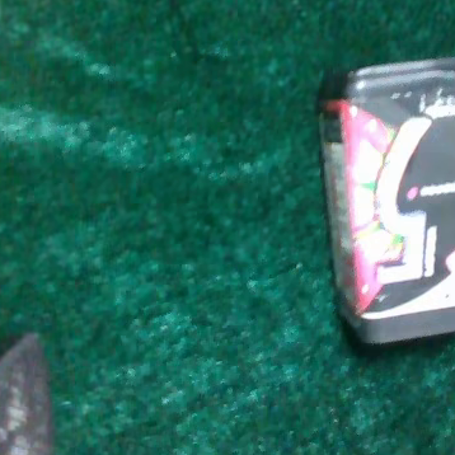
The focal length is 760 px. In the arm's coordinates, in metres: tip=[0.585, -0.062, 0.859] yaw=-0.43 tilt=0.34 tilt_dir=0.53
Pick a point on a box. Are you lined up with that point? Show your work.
Box: pixel (414, 202)
Going straight down, the gripper lands at: (249, 235)
Error right in the image: about 0.042 m
Error up in the image: about 0.014 m
Image right, in the arm's axes = (cos(yaw), sin(yaw)) = (cos(-0.43), sin(-0.43)) = (0.909, -0.417)
Image up, in the arm's axes = (-sin(yaw), cos(yaw)) = (0.417, 0.909)
Move = error right * image right + error up * image up = 0.042 * (0.909, -0.417) + 0.014 * (0.417, 0.909) = (0.044, -0.005) m
Target = tip + move = (0.585, -0.062) + (0.044, -0.005) = (0.629, -0.067) m
Distance to move = sqrt(0.044^2 + (-0.005)^2) = 0.044 m
Lined up (within 0.02 m)? 0.044 >= 0.02, so no
